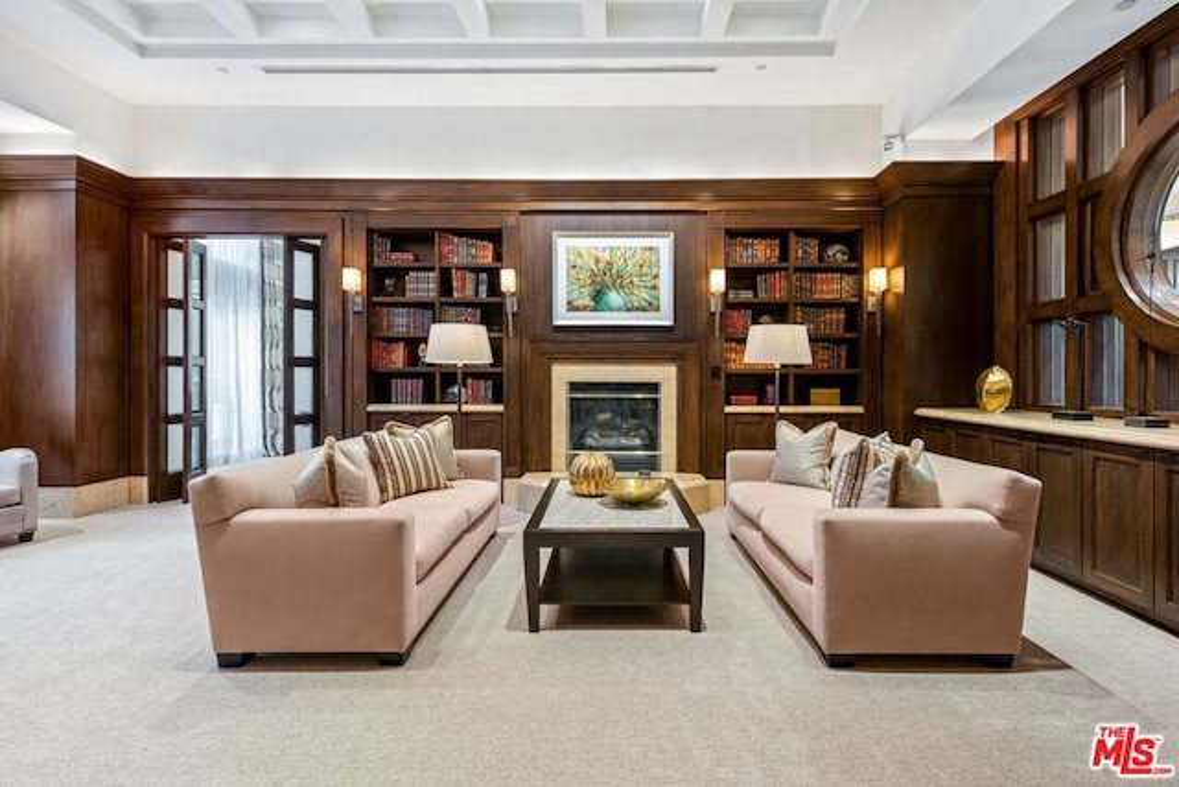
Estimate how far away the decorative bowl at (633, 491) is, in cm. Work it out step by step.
Edge pixels: (607, 490), (665, 490)
Physical size ≈ 29.4 cm
Apparent size = 665 − 607 = 58 px
Focal length ≈ 670 px
Depth = focal length × physical size ÷ apparent size = 670 × 29.4 ÷ 58 = 339.6 cm
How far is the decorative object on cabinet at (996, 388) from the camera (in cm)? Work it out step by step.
Edge pixels: (994, 364), (994, 413)
Physical size ≈ 33.7 cm
Apparent size = 413 − 364 = 49 px
Depth = focal length × physical size ÷ apparent size = 670 × 33.7 ÷ 49 = 460.8 cm
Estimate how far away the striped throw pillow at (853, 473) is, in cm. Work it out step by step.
Edge pixels: (871, 439), (834, 508)
Physical size ≈ 35.4 cm
Apparent size = √((871 − 834)² + (508 − 439)²) = 78 px
Depth = focal length × physical size ÷ apparent size = 670 × 35.4 ÷ 78 = 304.1 cm
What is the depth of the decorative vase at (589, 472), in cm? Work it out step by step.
Edge pixels: (568, 474), (615, 474)
Physical size ≈ 25.9 cm
Apparent size = 615 − 568 = 47 px
Depth = focal length × physical size ÷ apparent size = 670 × 25.9 ÷ 47 = 369.2 cm
